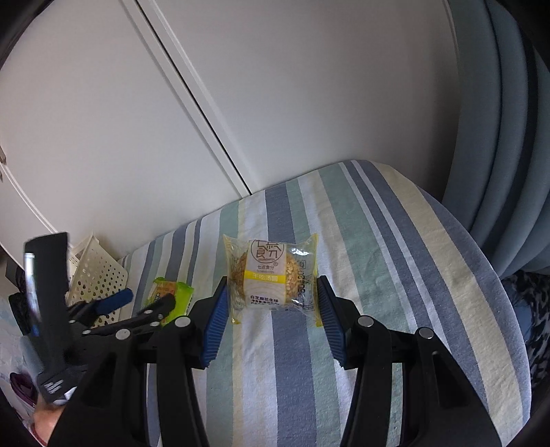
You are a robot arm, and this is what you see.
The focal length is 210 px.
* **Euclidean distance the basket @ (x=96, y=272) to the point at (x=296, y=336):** 30 centimeters
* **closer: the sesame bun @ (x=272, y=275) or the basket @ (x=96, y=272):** the sesame bun
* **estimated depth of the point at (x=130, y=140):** 22 centimeters
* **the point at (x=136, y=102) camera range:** 19 centimeters
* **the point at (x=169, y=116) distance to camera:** 21 centimeters
